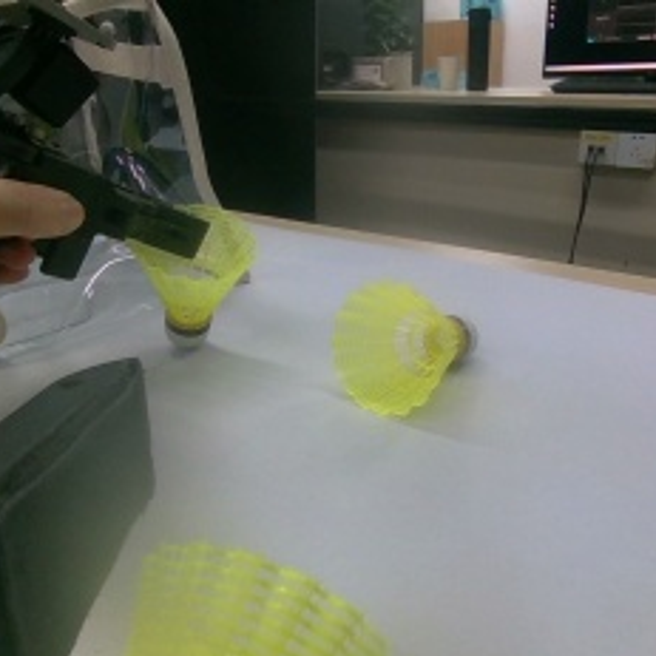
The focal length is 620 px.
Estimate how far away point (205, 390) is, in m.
0.32
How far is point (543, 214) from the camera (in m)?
1.58
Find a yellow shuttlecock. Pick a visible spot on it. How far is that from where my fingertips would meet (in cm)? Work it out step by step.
Where the fingertips would meet: pixel (428, 375), depth ~ 11.2 cm
Yellow shuttlecock: pixel (197, 285), depth ~ 32.8 cm
Ahead = object depth - fingertip depth = 32.8 - 11.2 = 21.6 cm
Right of the fingertips ~ -10.6 cm
Down from the fingertips ~ -3.5 cm
Distance = sqrt(ahead**2 + right**2 + down**2) = sqrt(21.6**2 + (-10.6)**2 + (-3.5)**2) = 24.3 cm
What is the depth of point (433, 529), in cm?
22.4
